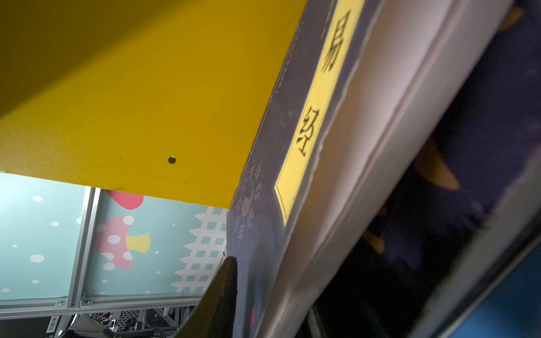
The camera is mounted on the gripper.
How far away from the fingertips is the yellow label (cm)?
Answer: Roughly 4.2 cm.
